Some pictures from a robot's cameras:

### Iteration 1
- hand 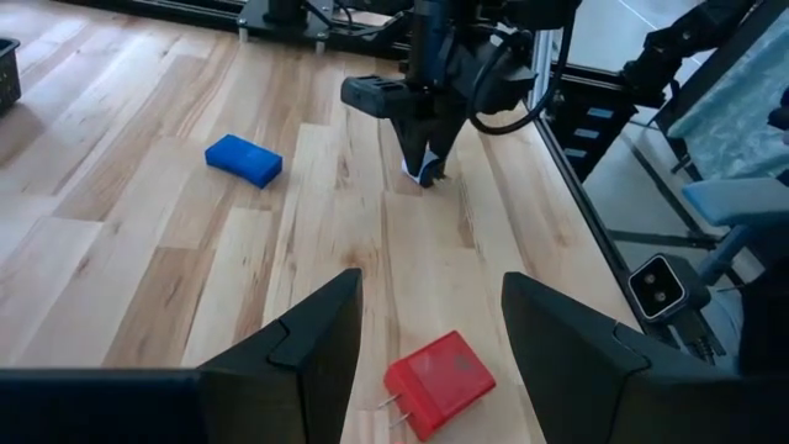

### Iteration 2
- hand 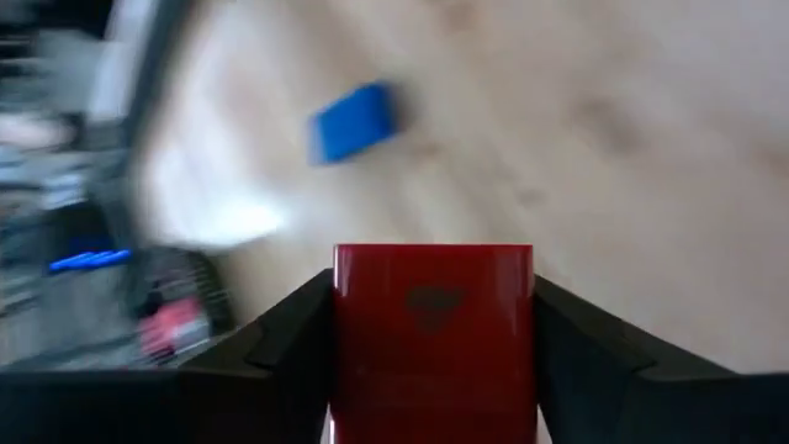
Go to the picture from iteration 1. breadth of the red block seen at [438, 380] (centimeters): 5.9
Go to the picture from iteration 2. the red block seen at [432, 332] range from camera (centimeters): 8.1
